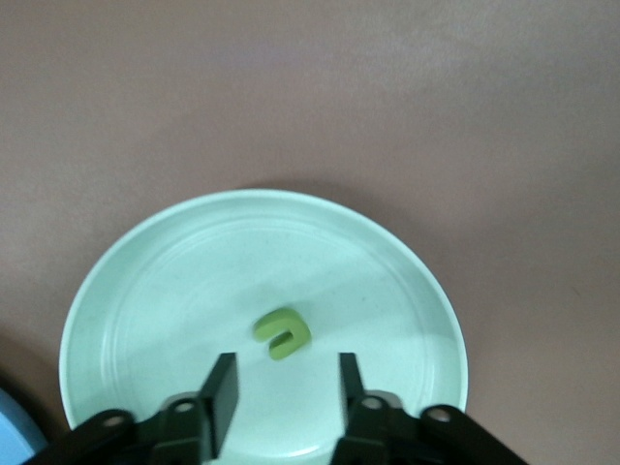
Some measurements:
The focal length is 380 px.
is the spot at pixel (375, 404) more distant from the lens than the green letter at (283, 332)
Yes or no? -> no
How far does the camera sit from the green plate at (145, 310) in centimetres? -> 19.4 cm
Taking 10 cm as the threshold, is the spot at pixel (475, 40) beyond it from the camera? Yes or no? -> yes
